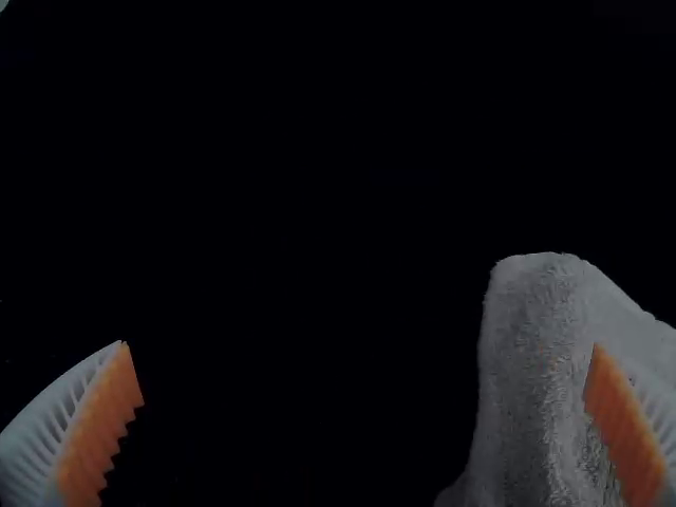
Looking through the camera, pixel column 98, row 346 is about 160 millimetres away.
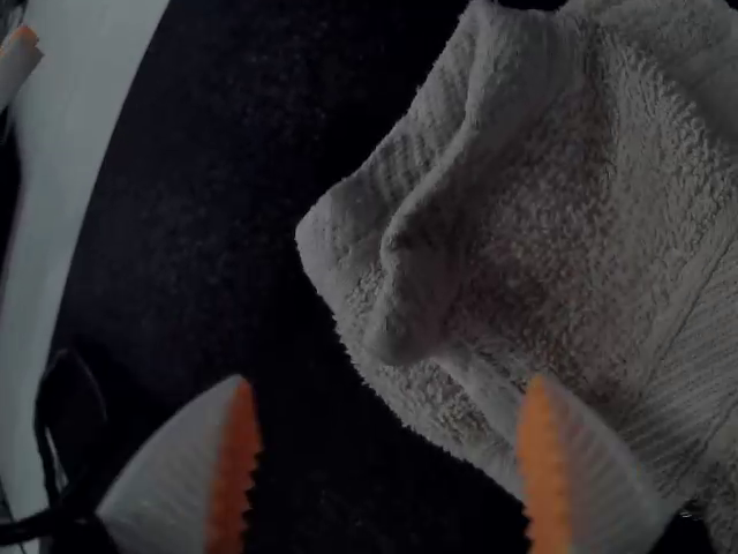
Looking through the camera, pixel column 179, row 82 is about 329 millimetres away.
